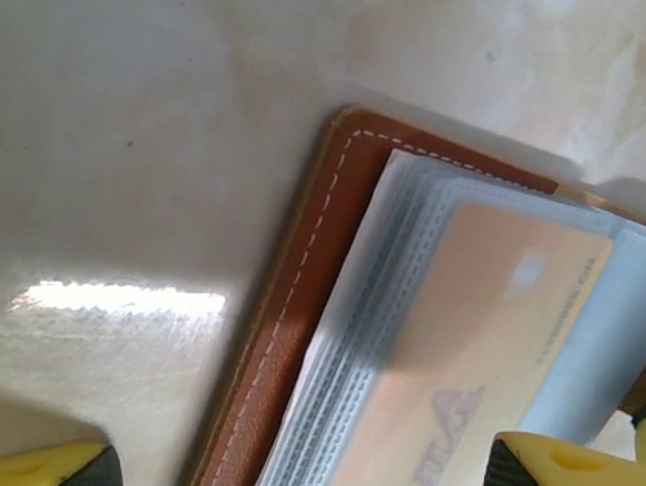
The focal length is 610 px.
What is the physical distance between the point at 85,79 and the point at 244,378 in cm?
5.2

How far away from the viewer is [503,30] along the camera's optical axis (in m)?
0.098

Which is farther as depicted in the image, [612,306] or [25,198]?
[612,306]

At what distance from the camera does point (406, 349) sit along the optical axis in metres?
0.101

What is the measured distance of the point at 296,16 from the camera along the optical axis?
0.075 meters

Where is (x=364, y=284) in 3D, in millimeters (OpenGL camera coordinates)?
(6, -6, -93)

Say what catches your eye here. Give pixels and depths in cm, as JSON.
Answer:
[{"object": "orange credit card", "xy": [469, 355], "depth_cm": 11.4}]

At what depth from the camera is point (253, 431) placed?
0.326 feet

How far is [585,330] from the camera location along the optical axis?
0.465 ft

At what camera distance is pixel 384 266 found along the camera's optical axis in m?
0.092

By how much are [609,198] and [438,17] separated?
0.080 m

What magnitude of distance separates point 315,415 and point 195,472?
0.023 meters

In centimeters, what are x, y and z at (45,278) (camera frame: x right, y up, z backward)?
(-3.3, -0.4, -7.1)

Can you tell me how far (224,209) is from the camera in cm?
8.2

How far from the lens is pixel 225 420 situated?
9.7 cm

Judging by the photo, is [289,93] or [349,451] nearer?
[289,93]

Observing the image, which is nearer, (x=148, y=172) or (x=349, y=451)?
(x=148, y=172)

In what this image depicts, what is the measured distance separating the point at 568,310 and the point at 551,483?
0.208ft
